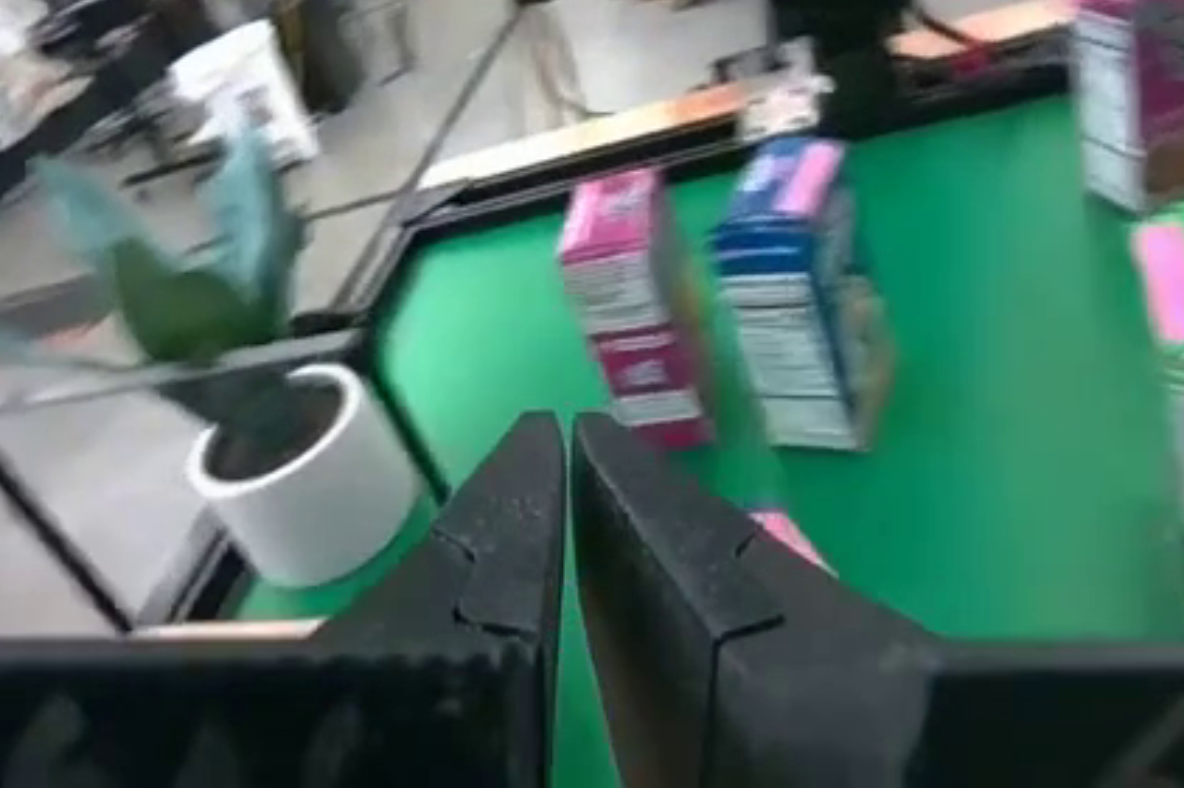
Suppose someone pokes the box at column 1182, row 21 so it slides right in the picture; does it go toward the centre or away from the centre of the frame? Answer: away from the centre
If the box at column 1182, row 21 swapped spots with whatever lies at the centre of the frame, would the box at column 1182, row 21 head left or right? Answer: left
